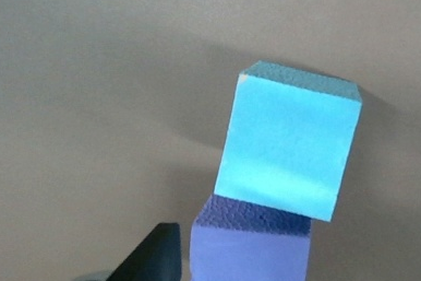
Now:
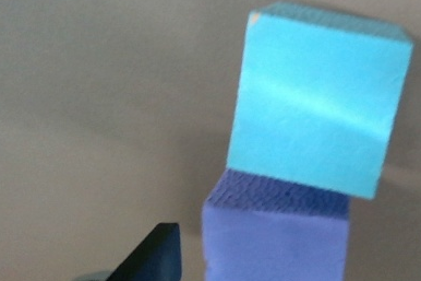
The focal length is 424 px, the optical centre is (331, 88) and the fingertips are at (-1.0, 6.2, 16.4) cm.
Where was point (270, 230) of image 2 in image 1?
[246, 246]
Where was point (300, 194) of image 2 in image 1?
[272, 217]
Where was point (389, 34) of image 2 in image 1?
[345, 93]
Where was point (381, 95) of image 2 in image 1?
[337, 140]
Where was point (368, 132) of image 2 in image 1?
[326, 168]
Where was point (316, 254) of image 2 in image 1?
[283, 266]
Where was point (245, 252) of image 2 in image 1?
[225, 264]
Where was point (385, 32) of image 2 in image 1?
[342, 91]
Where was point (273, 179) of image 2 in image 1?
[250, 204]
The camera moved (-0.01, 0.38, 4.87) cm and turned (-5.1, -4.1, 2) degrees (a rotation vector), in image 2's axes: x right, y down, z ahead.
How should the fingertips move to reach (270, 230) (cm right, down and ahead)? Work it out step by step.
In image 1: (246, 246)
Lens distortion: small
With the camera's turn undone = (246, 246) rotated by (5.1, 4.1, -2) degrees = (284, 205)
Disparity in y = 205 - 230 = -25 px
Pixels from centre = 205 - 88 = 117 px
Depth = (focal length × move down - pixels from centre × move ahead) / disparity = (424 × 0.38 - 117 × 4.87) / (-25) = (161.12 - 569.79) / (-25) = -408.67 / (-25) = 16.3 cm
Right of the camera = (x - centre x) × depth / focal length = (270 - 331) × 16.3 / 424 = -2.3 cm
Down from the camera = (y - centre y) × depth / focal length = (230 - 88) × 16.3 / 424 = 5.5 cm
Offset = (right, down, depth) - fingertips = (-2.3, 5.5, 16.3) - (-1.0, 6.2, 16.4) = (-1.3, -0.7, -0.1) cm
Between the fingers? yes
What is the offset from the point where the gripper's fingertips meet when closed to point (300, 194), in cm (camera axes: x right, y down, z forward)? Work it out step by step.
In image 1: (272, 217)
Lens distortion: small, but the parallax is too slight for a reliable depth
Depth ≈ 18.3 cm
Right of the camera = (x - centre x) × depth / focal length = (300 - 331) × 18.3 / 424 = -1.3 cm
Down from the camera = (y - centre y) × depth / focal length = (194 - 88) × 18.3 / 424 = 4.6 cm
Offset = (right, down, depth) - fingertips = (-1.3, 4.6, 18.3) - (-1.0, 6.2, 16.4) = (-0.3, -1.6, 1.9) cm
Between the fingers? no
